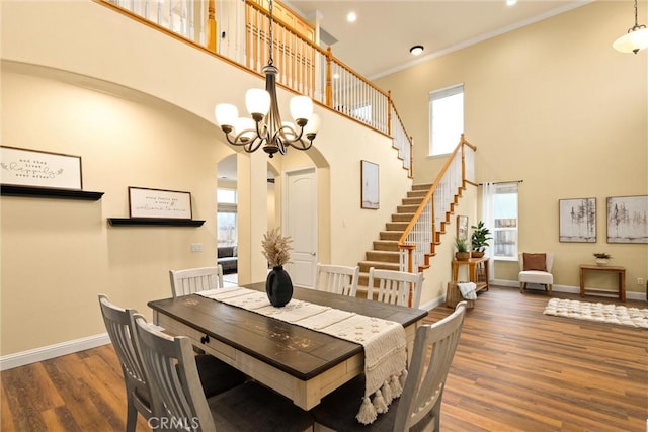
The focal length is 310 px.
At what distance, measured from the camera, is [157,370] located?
1194mm

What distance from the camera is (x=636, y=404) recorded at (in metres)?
2.30

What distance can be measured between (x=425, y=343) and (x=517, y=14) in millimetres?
7825

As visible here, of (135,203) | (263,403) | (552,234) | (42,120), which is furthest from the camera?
(552,234)

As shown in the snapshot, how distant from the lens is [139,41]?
270cm

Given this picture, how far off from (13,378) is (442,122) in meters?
8.40

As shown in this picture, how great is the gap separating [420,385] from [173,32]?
3.44 meters

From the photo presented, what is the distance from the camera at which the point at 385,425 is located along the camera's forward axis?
1333 millimetres

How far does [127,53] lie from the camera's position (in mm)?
2617

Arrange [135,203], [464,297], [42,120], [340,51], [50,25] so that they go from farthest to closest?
[340,51] > [464,297] > [135,203] > [42,120] > [50,25]

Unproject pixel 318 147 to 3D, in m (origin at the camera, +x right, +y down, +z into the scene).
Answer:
(-0.08, -1.00, 4.49)

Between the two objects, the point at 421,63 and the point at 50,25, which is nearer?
the point at 50,25

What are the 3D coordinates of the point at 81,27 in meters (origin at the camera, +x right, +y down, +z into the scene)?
(-1.87, -1.45, 2.39)

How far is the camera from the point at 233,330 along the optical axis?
1.61 meters

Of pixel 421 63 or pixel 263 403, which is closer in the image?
pixel 263 403

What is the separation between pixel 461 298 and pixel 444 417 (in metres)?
2.89

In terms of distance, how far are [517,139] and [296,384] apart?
23.6 feet

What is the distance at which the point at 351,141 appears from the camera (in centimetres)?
520

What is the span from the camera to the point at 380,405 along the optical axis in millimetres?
1405

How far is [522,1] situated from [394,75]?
123 inches

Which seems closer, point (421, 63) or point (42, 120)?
point (42, 120)

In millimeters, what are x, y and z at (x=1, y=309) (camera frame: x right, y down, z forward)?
(-2957, 854, 2838)

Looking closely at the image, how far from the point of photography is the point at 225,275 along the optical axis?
8188 millimetres
